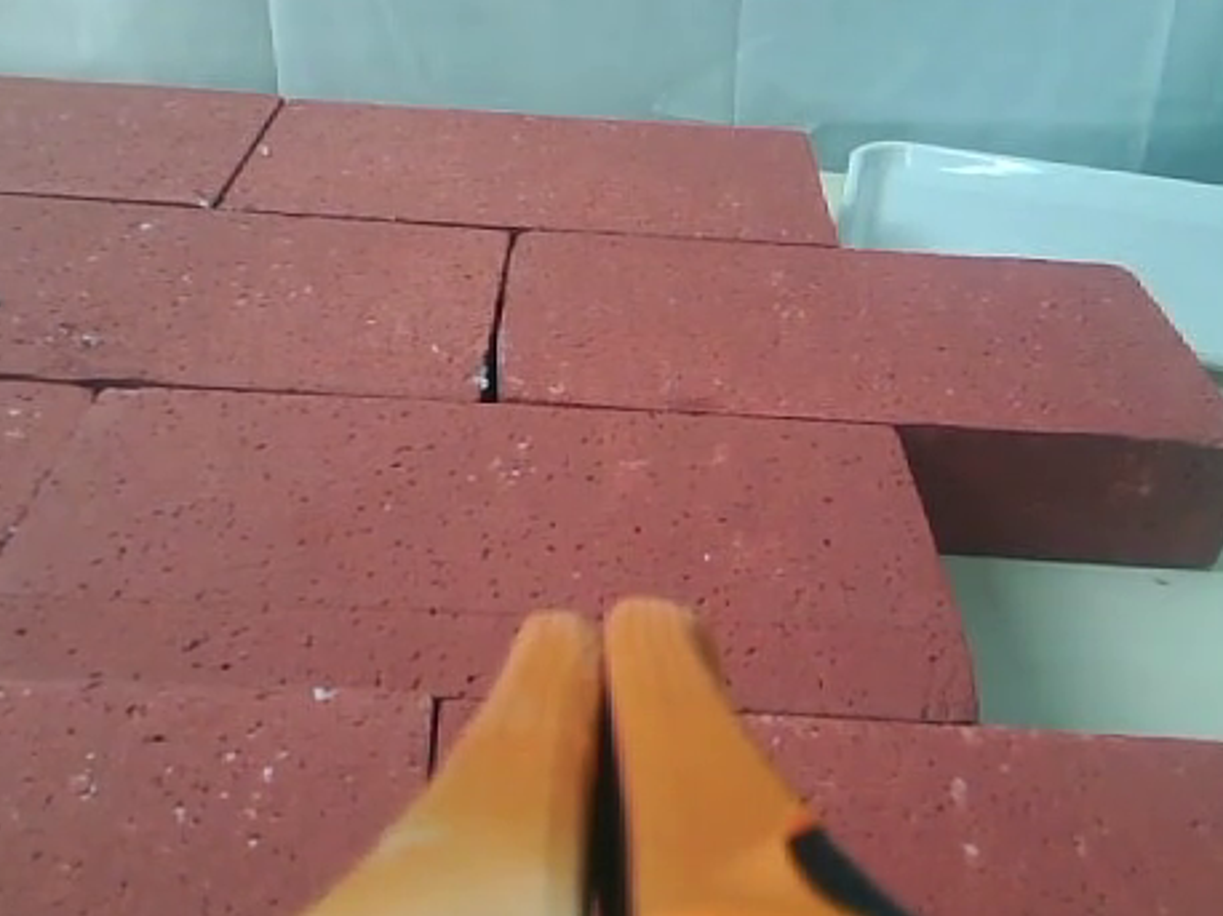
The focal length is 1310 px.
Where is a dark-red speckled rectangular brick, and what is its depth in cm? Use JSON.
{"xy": [260, 540], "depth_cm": 33.6}
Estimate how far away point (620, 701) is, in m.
0.10
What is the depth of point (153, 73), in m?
0.74
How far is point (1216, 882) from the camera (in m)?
0.27
